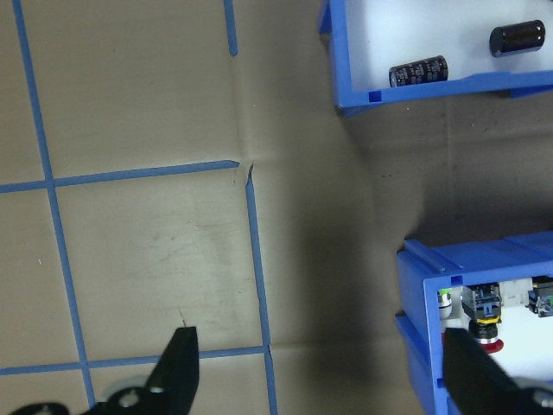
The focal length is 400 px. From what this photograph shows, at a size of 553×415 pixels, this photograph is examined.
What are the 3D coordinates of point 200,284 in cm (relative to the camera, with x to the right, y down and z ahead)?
(-10.0, 9.6, 50.3)

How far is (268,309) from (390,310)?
0.153 metres

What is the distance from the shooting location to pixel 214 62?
462 mm

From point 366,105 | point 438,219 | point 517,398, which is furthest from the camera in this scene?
point 438,219

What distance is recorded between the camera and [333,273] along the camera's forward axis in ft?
1.626

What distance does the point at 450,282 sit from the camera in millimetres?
359

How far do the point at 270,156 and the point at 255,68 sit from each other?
0.103m

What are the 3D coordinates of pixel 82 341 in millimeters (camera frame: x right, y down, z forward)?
(-257, 174, 519)

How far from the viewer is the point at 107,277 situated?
50.5 cm

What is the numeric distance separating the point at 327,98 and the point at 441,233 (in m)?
0.212

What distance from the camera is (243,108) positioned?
18.46 inches

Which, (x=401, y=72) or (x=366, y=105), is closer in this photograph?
(x=366, y=105)

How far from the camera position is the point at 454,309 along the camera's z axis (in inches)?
18.74

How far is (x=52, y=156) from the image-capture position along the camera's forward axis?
484mm

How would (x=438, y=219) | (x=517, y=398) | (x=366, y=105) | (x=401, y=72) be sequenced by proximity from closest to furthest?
(x=517, y=398)
(x=366, y=105)
(x=401, y=72)
(x=438, y=219)

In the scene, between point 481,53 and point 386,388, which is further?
point 386,388

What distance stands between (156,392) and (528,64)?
19.81 inches

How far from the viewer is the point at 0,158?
48.6cm

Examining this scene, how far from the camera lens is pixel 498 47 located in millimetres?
414

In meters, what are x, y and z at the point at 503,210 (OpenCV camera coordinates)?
(0.267, 0.003, 0.478)

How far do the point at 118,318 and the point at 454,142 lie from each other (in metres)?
0.467

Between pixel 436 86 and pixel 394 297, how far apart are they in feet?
0.889
